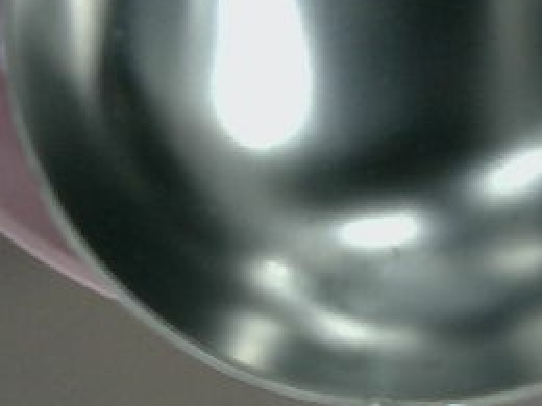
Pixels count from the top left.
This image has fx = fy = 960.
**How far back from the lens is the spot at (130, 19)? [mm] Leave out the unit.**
125

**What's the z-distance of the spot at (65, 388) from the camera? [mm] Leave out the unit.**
276

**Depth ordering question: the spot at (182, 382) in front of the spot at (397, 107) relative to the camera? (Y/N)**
N

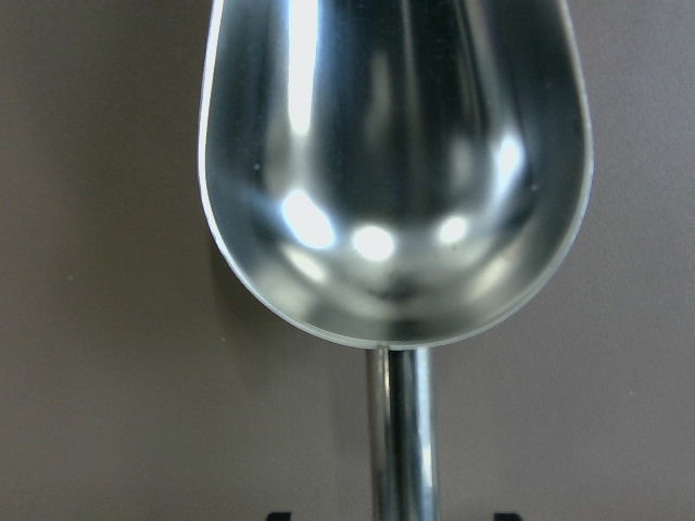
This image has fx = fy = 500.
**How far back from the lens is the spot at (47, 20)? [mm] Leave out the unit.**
153

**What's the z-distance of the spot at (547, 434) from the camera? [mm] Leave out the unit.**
184

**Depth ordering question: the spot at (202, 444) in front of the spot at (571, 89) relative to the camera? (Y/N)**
N

